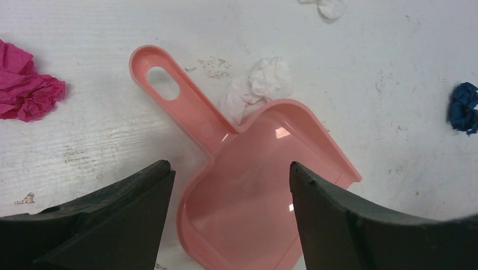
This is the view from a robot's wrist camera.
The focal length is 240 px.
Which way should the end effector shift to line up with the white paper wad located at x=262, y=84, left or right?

Right

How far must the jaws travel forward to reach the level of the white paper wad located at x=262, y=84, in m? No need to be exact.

0.08 metres

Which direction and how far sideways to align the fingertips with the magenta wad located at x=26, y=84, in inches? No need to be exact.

5 inches to the left

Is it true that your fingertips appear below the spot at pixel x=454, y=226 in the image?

No

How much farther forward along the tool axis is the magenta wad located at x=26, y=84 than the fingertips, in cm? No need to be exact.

4 centimetres

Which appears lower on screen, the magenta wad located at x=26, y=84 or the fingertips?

The fingertips

